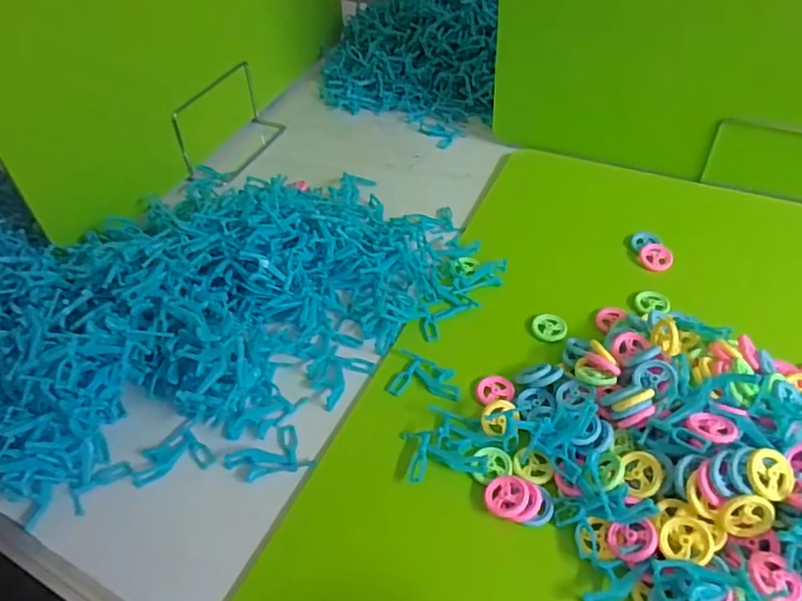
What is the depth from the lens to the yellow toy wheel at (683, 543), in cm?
36.6
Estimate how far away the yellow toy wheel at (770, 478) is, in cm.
36.3
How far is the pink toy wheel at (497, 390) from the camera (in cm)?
47.7
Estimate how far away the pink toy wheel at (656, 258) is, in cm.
57.4
